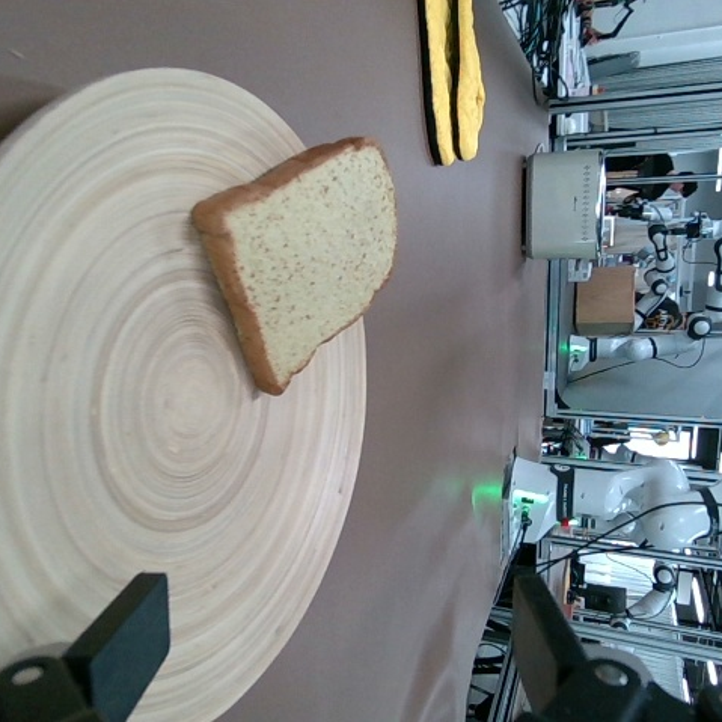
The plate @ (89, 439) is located 132mm from the end effector's fingertips.
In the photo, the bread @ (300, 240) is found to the left of the gripper.
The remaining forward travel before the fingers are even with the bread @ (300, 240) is 165mm.
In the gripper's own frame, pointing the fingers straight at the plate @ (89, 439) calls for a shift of 107mm left and 27mm up.
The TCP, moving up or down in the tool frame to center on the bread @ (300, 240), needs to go 117mm up.
